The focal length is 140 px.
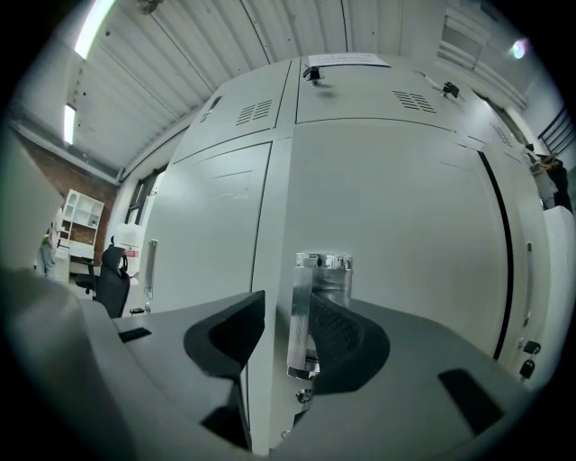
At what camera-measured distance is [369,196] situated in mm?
112

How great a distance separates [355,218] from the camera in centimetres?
11.1

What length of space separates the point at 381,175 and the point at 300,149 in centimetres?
9.6

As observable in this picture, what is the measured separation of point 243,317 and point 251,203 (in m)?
0.12

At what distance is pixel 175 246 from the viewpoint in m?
0.17

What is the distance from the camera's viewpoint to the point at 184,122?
1.24 m

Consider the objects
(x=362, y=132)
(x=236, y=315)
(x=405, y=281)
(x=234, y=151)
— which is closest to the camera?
(x=236, y=315)

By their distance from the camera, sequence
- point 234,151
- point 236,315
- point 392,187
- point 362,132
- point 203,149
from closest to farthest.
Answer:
point 236,315
point 392,187
point 362,132
point 234,151
point 203,149

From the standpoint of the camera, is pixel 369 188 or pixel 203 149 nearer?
pixel 369 188

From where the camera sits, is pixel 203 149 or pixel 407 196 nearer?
pixel 407 196

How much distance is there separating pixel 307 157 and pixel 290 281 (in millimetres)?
133

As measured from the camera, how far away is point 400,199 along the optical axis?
10.2 centimetres

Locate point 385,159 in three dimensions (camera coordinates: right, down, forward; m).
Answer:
(0.103, -0.072, 0.116)

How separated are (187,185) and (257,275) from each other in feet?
0.66

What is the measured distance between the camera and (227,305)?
67mm

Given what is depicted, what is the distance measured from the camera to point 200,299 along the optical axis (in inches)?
5.41

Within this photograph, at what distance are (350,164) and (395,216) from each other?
68 millimetres

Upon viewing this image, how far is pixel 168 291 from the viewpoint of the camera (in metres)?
0.15

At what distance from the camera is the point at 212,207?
0.17 meters

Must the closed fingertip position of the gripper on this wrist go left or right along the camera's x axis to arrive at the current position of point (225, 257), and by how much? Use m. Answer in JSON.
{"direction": "left", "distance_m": 0.062}

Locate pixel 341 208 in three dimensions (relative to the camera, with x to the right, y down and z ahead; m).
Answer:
(0.049, -0.018, 0.117)

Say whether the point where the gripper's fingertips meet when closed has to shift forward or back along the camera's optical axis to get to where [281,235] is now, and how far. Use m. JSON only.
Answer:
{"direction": "forward", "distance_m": 0.023}

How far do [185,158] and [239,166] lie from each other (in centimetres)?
17.4

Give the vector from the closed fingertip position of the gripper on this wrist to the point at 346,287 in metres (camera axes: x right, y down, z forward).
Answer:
(0.060, 0.000, 0.004)

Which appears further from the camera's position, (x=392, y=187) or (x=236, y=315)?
(x=392, y=187)

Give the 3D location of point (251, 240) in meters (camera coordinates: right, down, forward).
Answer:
(-0.037, 0.013, 0.138)

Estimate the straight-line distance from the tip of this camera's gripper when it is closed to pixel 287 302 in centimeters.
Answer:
1.4
